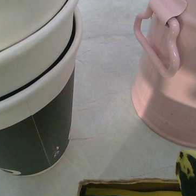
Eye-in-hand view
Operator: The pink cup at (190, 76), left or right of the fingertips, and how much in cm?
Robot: 6.5 cm right.
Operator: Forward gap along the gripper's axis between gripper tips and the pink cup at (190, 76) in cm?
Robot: 3.5 cm.
